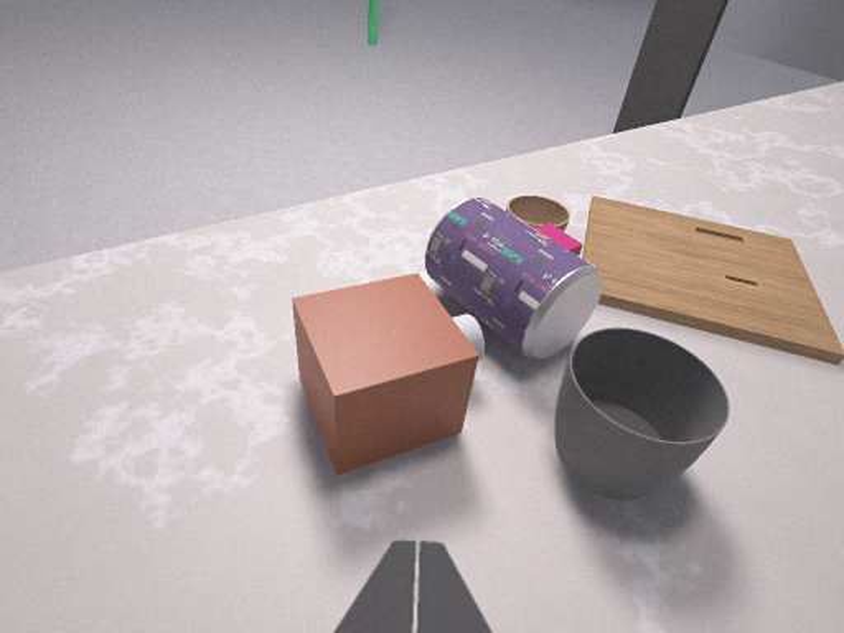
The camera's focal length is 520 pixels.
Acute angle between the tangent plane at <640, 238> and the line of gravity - 90°
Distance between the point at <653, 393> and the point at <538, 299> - 9 centimetres
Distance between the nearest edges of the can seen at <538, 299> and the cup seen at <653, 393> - 3 centimetres
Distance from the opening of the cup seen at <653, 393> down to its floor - 6 centimetres
